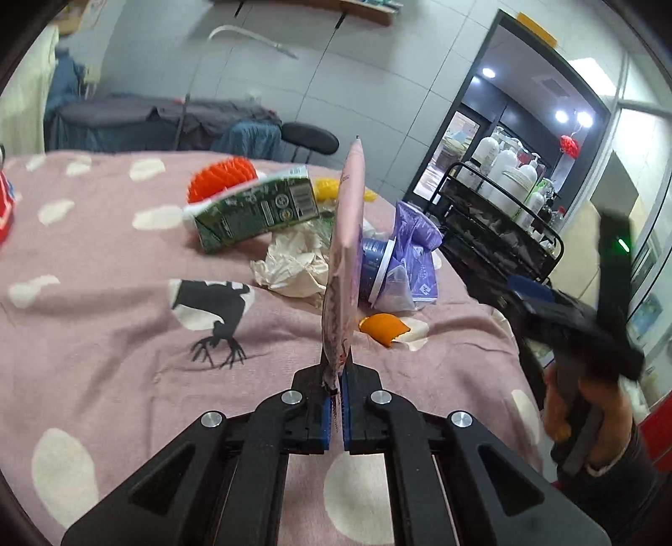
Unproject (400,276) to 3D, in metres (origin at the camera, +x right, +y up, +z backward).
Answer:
(0.069, 0.007, -0.275)

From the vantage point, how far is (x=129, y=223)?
23.3 centimetres

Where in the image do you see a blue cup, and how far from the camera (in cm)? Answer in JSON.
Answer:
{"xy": [376, 265], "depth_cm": 27.9}

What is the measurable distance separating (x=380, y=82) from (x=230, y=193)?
1.295 meters

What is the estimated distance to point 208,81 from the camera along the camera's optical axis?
43.63 inches

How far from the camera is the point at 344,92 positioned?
3.588 ft

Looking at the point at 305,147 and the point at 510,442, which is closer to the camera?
the point at 510,442

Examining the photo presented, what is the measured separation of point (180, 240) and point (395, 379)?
0.251 metres

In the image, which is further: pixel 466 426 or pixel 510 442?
pixel 510 442

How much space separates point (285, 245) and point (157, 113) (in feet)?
2.950

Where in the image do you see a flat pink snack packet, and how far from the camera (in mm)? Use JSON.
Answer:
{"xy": [347, 261], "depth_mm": 71}

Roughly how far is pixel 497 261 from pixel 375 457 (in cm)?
78.7

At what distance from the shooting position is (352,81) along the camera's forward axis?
1053mm

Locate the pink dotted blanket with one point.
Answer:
[105,315]

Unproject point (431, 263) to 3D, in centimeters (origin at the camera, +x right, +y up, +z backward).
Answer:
(12.5, 2.5, -32.4)

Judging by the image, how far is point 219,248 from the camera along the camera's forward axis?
0.233 m

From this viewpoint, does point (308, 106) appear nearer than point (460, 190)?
No

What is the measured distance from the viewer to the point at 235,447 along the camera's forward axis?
5.8 cm

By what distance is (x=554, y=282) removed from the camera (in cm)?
138.9

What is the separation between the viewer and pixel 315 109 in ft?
3.849

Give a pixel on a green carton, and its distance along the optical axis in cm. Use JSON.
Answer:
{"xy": [252, 210], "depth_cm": 22.0}

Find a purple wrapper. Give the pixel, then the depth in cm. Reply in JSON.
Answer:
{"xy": [414, 252], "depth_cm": 30.5}
